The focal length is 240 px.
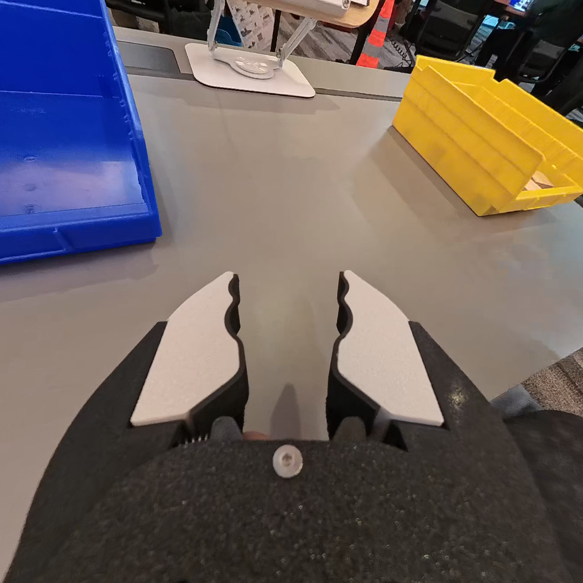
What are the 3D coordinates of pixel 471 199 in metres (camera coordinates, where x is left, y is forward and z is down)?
(-0.285, 0.387, -0.145)

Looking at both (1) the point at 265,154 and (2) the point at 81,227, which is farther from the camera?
(1) the point at 265,154

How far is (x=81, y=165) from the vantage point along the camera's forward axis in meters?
0.258

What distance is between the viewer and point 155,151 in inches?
11.74

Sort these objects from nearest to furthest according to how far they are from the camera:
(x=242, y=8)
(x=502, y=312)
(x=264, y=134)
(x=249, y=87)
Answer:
1. (x=502, y=312)
2. (x=264, y=134)
3. (x=249, y=87)
4. (x=242, y=8)

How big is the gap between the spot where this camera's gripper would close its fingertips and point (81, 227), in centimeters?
15.3

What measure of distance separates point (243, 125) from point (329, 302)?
1.029ft

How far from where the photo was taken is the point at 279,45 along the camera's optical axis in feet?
8.324

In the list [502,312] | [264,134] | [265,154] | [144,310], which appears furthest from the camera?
[264,134]

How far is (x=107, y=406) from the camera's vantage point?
63 millimetres

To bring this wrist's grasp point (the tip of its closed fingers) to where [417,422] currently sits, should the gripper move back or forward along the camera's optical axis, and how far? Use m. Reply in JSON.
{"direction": "back", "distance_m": 0.083}

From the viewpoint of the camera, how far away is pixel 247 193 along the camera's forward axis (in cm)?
29.6

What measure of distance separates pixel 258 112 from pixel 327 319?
372 millimetres

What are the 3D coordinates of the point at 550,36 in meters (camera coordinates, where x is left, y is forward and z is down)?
(-2.423, 2.284, -2.383)

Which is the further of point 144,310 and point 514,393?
point 514,393

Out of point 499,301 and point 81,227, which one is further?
point 499,301

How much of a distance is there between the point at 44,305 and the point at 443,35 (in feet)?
10.809

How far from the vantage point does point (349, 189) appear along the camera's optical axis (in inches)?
13.66

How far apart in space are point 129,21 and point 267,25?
3.139 feet

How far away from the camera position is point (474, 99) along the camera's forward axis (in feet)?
1.689

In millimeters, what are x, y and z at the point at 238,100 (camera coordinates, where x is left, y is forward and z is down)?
(89, 407, -318)

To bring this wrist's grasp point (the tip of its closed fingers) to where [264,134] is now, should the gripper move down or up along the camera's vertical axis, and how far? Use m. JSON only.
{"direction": "up", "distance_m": 0.228}

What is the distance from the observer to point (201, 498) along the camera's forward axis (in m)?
0.044

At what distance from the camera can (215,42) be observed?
0.437 meters

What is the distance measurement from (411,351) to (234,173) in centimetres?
30.8

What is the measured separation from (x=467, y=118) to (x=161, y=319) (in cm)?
48.6

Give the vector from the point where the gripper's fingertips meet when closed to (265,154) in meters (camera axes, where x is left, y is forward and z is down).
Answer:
(0.035, 0.203, -0.184)
